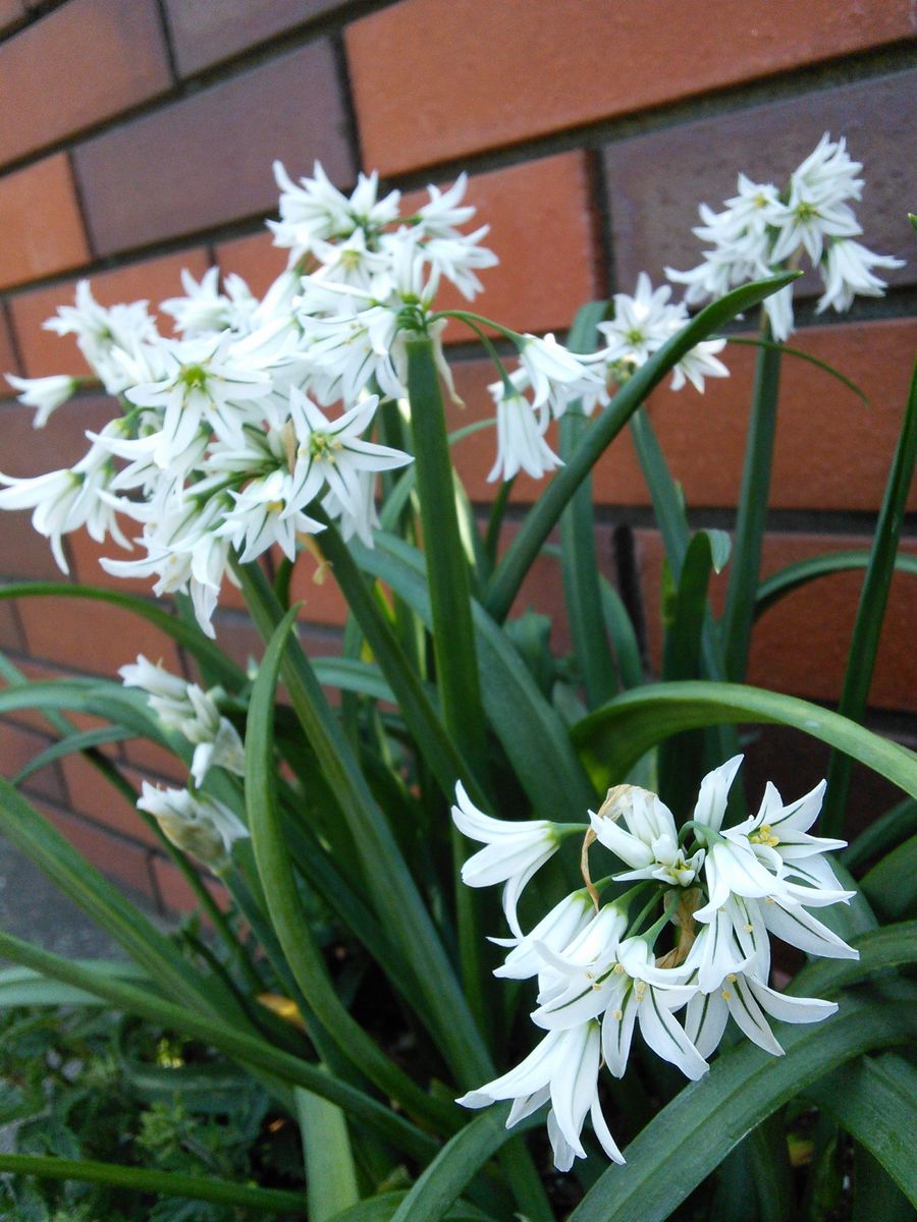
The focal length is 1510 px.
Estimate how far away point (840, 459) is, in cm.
44.4
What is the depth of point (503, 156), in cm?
49.0
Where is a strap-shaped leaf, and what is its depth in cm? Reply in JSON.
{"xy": [606, 436], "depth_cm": 33.9}
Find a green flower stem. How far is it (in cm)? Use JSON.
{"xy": [450, 629], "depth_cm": 33.9}
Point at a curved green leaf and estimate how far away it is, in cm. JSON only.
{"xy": [292, 902], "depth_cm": 32.4}
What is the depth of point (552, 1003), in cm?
24.8
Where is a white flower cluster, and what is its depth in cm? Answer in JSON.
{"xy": [654, 940], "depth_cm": 25.3}
